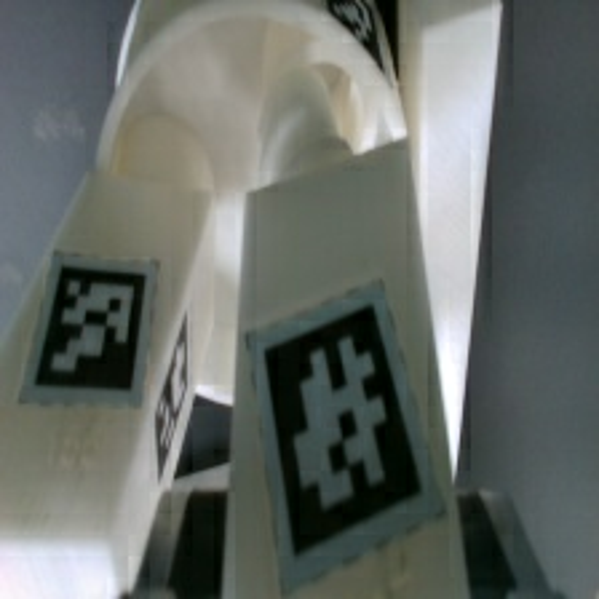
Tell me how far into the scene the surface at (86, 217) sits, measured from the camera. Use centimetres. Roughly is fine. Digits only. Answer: 11
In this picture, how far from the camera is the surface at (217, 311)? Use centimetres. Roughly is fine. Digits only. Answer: 18
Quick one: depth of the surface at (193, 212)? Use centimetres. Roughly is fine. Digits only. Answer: 12
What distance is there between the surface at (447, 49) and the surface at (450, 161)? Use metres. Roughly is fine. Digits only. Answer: 0.02
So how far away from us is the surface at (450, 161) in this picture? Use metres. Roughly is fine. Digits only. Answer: 0.13
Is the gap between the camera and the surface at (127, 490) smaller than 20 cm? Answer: Yep
